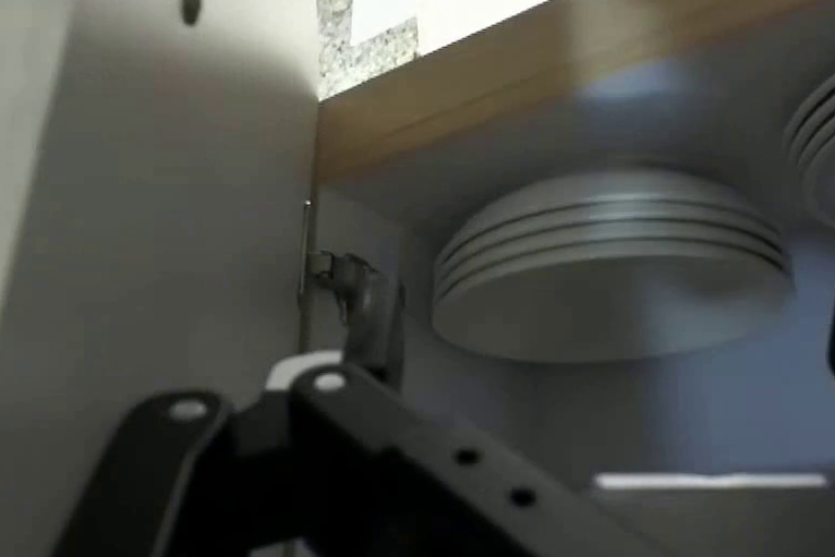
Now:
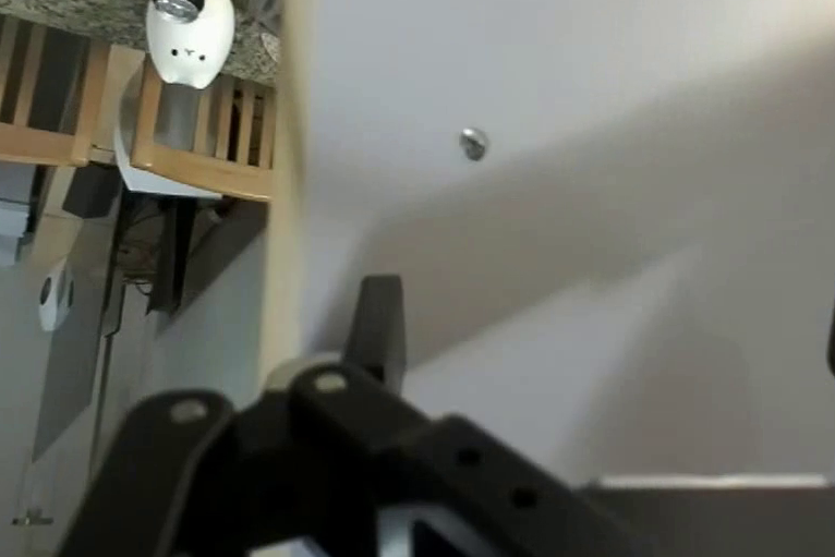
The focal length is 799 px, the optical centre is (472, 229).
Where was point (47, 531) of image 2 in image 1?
out of view
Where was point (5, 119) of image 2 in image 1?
out of view
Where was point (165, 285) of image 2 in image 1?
out of view
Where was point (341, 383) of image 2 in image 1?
on the gripper
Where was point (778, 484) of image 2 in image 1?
on the gripper
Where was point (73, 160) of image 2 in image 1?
out of view
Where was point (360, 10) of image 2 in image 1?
out of view
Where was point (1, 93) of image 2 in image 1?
out of view
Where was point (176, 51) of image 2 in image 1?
out of view
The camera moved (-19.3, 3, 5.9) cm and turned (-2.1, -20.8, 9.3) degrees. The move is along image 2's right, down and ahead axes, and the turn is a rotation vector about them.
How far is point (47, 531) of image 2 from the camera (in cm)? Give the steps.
Match in image 1: out of view, so can't triangulate
Depth by eye ≈ 354.9 cm
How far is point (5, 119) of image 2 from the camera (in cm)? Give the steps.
Match in image 1: out of view, so can't triangulate
Depth by eye ≈ 148.9 cm
